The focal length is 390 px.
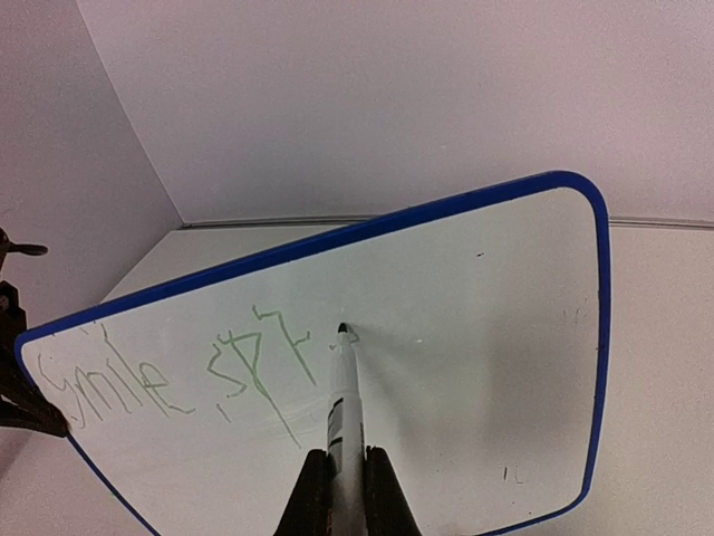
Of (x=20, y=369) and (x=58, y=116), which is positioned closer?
(x=20, y=369)

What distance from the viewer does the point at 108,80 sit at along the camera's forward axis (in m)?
0.634

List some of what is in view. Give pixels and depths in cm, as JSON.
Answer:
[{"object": "white marker pen", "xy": [346, 413], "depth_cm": 10.0}]

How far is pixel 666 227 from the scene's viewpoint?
38.7 centimetres

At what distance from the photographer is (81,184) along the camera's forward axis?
620mm

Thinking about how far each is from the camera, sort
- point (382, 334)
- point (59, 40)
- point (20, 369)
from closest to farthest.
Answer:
1. point (382, 334)
2. point (20, 369)
3. point (59, 40)

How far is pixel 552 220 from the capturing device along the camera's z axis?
0.398ft

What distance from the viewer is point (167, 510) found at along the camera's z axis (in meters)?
0.197

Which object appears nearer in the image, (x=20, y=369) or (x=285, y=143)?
(x=20, y=369)

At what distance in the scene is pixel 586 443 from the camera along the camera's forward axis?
0.163 m

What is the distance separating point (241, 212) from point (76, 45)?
51.5cm

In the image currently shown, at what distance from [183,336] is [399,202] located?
0.488 meters

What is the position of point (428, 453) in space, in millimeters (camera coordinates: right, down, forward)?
(38, 88, 166)

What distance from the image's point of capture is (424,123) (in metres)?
0.488

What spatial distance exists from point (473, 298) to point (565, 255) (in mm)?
39

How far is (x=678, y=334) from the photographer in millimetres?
260

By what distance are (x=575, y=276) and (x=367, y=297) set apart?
0.263 feet

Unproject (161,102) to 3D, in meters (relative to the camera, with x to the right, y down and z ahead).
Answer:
(-0.358, -0.320, 0.630)
